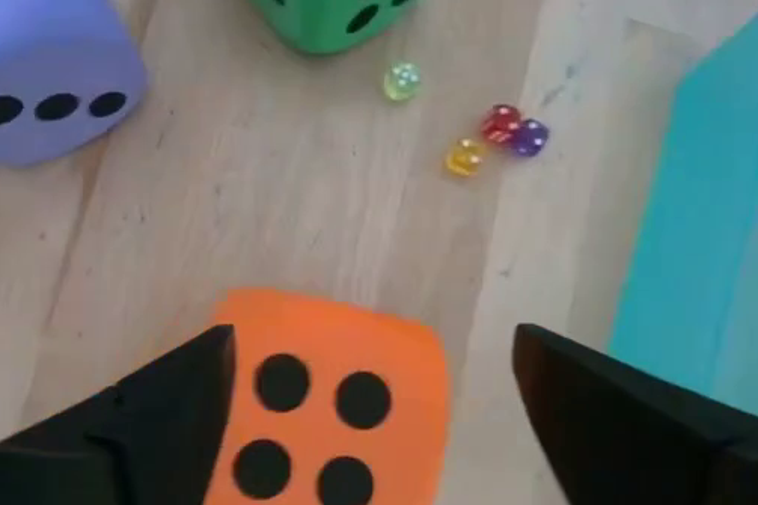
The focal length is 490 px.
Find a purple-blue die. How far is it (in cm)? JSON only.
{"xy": [529, 139], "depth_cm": 23.6}
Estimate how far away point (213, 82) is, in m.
0.23
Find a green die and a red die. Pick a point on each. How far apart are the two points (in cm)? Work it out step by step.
Green die: at (326, 18), depth ≈ 20.0 cm
Red die: at (502, 121), depth ≈ 23.5 cm
Offset in the image plane ≈ 9.1 cm
Depth offset = 23.5 - 20.0 = 3.5 cm
Straight-line distance = √(offset in the image plane² + depth offset²) = √(9.1² + 3.5²) = 9.7 cm
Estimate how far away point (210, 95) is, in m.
0.23
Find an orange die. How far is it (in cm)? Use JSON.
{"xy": [359, 418], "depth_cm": 15.4}
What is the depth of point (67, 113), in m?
0.19
